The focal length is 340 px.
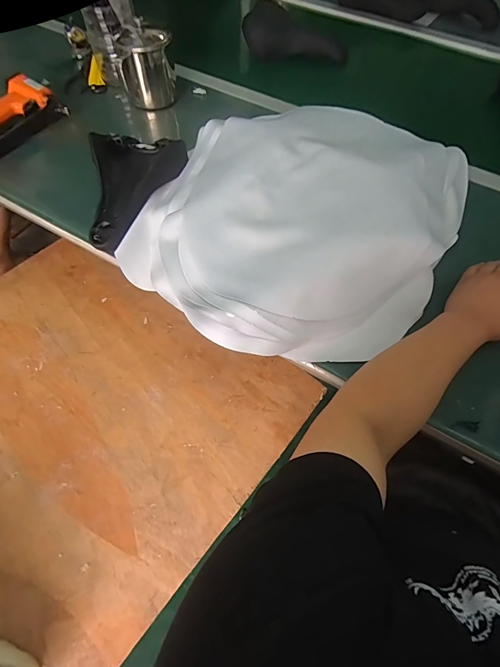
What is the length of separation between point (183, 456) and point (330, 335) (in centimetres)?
41.7

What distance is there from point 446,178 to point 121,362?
2.338 feet

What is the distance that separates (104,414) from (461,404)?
64.1cm

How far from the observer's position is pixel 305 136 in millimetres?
536

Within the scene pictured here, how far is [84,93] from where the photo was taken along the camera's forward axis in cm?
75.6

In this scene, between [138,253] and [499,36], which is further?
[499,36]

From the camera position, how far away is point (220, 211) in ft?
1.535

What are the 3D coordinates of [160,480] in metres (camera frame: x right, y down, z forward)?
(-0.172, 0.285, 0.663)

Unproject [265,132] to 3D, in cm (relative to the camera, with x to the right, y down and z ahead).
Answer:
(2.4, -31.9, 54.4)

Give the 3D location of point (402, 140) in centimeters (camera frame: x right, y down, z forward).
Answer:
(24.2, -30.6, 54.3)

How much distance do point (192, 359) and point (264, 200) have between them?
0.419 meters

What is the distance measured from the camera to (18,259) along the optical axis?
122.4cm

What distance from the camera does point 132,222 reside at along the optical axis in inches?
21.54

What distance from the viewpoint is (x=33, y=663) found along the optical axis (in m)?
0.523

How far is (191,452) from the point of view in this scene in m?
0.688

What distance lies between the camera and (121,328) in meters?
0.816

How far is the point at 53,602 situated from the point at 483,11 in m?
1.725

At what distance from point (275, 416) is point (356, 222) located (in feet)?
1.420

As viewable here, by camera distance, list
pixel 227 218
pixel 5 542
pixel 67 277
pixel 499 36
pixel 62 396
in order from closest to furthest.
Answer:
pixel 227 218 < pixel 5 542 < pixel 62 396 < pixel 67 277 < pixel 499 36

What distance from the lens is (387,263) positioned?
444 mm

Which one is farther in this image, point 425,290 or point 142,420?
point 142,420

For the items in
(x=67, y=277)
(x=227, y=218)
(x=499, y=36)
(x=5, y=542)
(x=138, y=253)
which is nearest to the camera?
(x=227, y=218)

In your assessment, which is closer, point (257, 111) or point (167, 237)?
point (167, 237)
